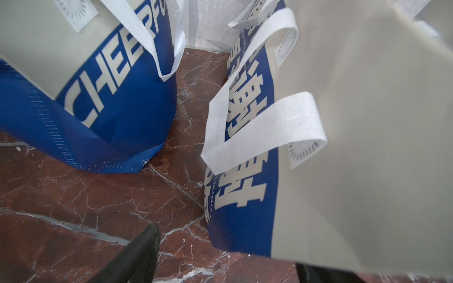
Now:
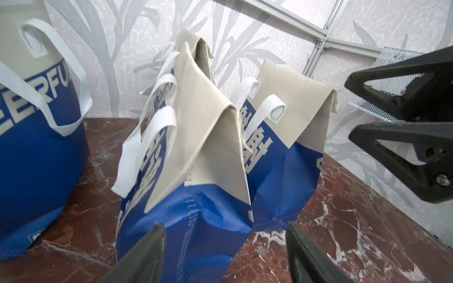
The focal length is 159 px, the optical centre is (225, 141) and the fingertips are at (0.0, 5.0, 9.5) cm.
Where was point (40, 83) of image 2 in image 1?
[146, 15]
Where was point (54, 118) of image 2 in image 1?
[157, 60]
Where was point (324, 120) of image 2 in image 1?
out of view
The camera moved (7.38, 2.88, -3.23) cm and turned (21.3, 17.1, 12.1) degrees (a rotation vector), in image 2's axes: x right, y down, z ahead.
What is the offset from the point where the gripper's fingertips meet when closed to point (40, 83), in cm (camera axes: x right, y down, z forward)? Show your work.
In image 1: (146, 15)
Lens distortion: small
Corrected for the turn = (146, 15) rotated by (-21.3, -17.1, -12.1) degrees = (77, 99)
Parallax in x = 77 - 40 = 37 px
Pixels from centre = 77 - 225 = -148 px
Depth = (focal length * move right - pixels from centre * move ahead) / parallax = (159 * 7.38 - (-148) * (-3.23)) / 37 = (1173.42 - 478.04) / 37 = 695.38 / 37 = 18.8 cm
Right of the camera: about -22.0 cm
Down from the camera: about -6.3 cm
From the fingertips = (right, down, depth) - fingertips = (-22.0, -6.3, 18.8) - (0.0, 5.0, 9.5) = (-22.0, -11.3, 9.3) cm
Between the fingers? no
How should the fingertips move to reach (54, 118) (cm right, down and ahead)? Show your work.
In image 1: (157, 60)
Lens distortion: small
Corrected for the turn = (157, 60) rotated by (-21.3, -17.1, -12.1) degrees = (90, 138)
Parallax in x = 90 - 54 = 36 px
Pixels from centre = 90 - 225 = -135 px
Depth = (focal length * move right - pixels from centre * move ahead) / parallax = (159 * 7.38 - (-135) * (-3.23)) / 36 = (1173.42 - 436.05) / 36 = 737.37 / 36 = 20.5 cm
Right of the camera: about -22.1 cm
Down from the camera: about -2.7 cm
From the fingertips = (right, down, depth) - fingertips = (-22.1, -2.7, 20.5) - (0.0, 5.0, 9.5) = (-22.1, -7.7, 11.0) cm
Between the fingers? no
